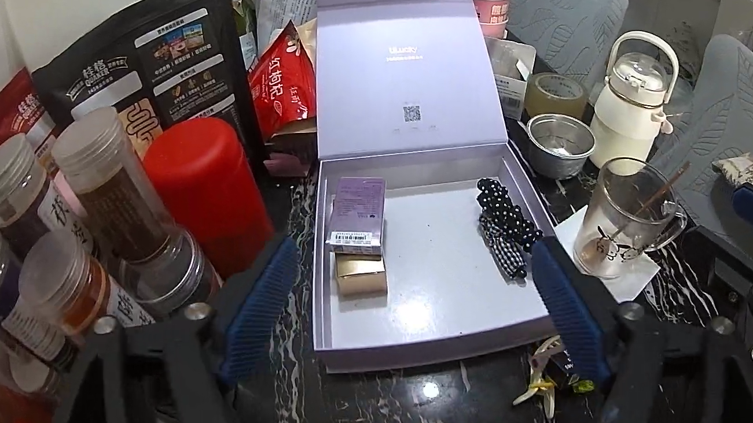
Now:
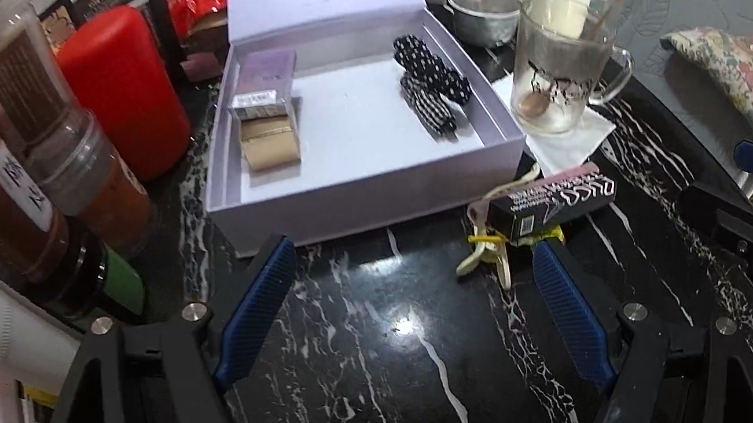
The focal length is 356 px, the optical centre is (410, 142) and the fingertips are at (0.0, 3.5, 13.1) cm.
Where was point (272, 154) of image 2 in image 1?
[363, 285]
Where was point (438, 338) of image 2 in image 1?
out of view
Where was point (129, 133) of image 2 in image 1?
[220, 245]
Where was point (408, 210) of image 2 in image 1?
[479, 349]
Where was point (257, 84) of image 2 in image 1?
[352, 220]
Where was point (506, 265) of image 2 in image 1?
[552, 401]
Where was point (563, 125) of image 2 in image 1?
[615, 272]
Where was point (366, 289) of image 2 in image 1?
[439, 410]
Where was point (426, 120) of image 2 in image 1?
[500, 264]
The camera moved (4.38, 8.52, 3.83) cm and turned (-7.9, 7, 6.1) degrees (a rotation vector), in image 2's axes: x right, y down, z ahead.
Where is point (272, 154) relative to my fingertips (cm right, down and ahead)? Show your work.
Same point in image 1: (363, 285)
Lens distortion: too large to triangulate
Estimated depth ≈ 27.4 cm
Right of the camera ≈ -11.2 cm
Down from the camera ≈ 1.0 cm
Offset = (right, down, depth) − fingertips = (-11.2, 1.0, 27.4) − (0.0, 3.5, 13.1) = (-11.2, -2.5, 14.3) cm
Between the fingers? no
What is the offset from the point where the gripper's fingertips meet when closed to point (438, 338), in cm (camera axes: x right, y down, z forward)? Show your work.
Same point in image 1: out of view, so can't triangulate
Estimated depth ≈ 19.6 cm
Right of the camera ≈ 1.7 cm
Down from the camera ≈ 12.2 cm
Offset = (right, down, depth) − fingertips = (1.7, 12.2, 19.6) − (0.0, 3.5, 13.1) = (1.7, 8.7, 6.5) cm
Between the fingers? no
